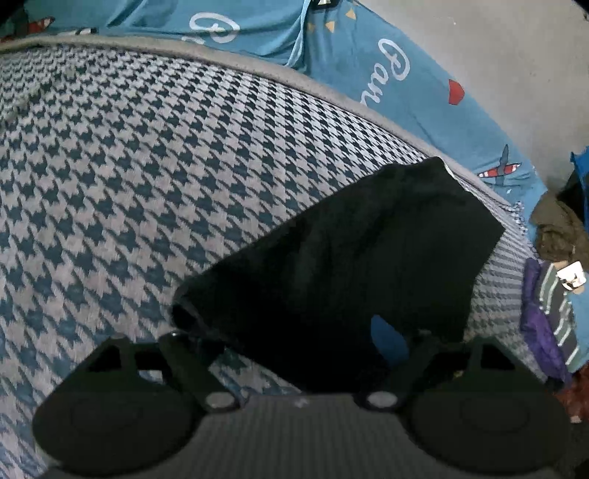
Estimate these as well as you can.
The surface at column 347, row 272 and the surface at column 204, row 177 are 13.7 cm apart.
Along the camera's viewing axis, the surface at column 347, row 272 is 21.1 cm out.
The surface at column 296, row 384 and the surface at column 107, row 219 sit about 16.2 cm from each other.
